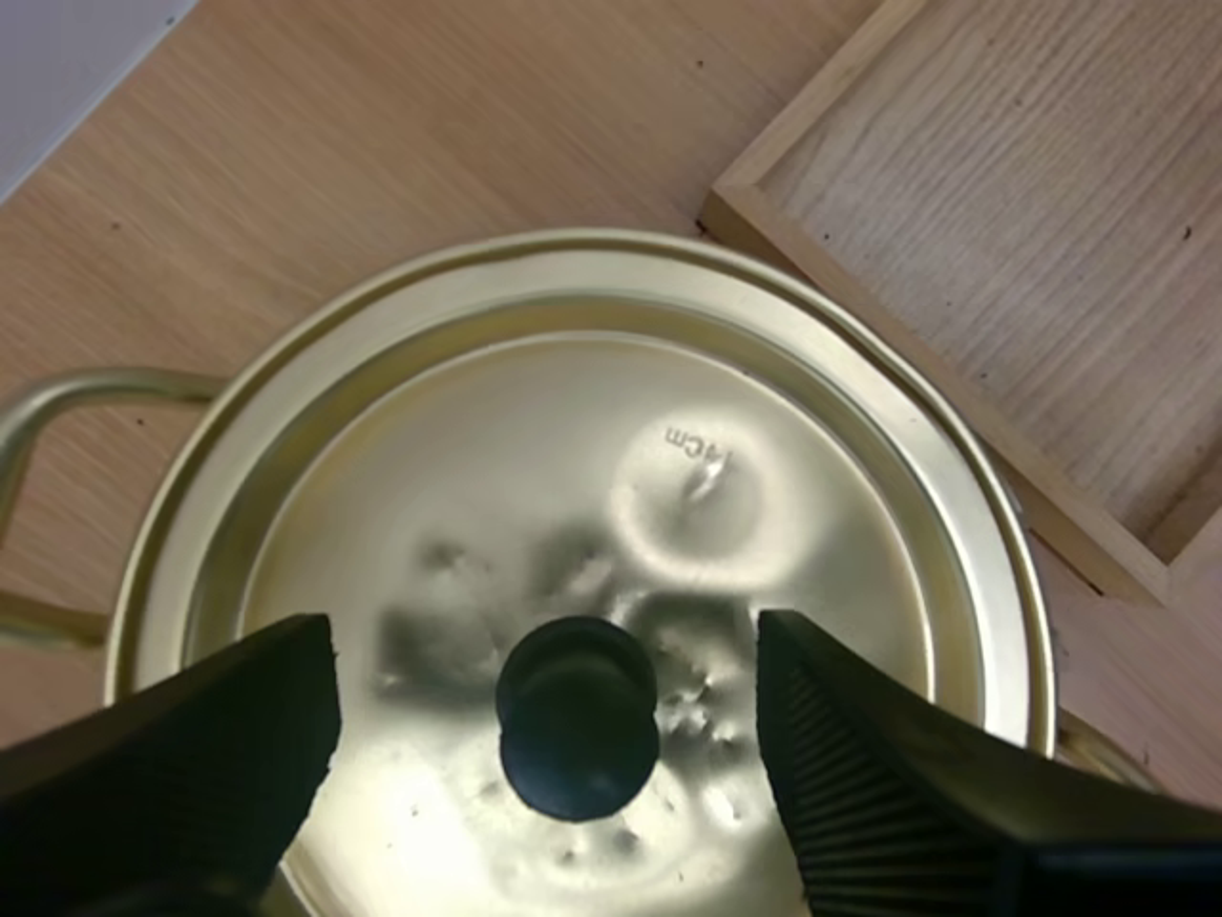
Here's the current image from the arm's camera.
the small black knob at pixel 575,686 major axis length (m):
0.03
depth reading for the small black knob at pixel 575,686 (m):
0.11
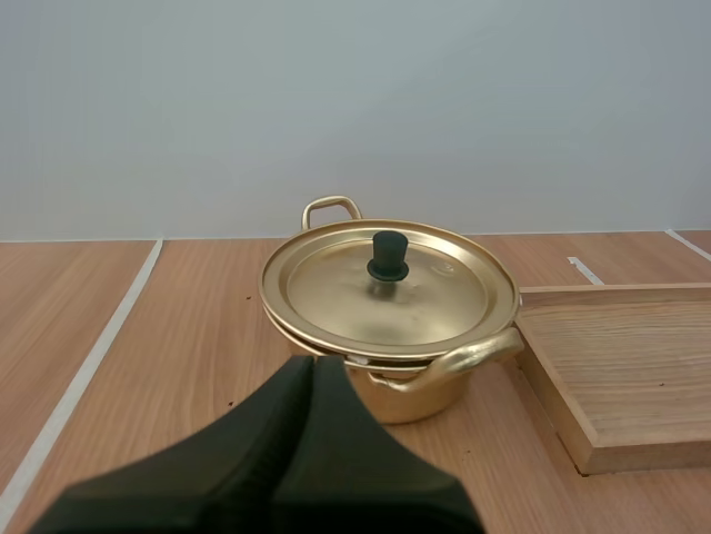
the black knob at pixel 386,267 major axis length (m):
0.03
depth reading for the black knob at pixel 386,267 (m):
0.28
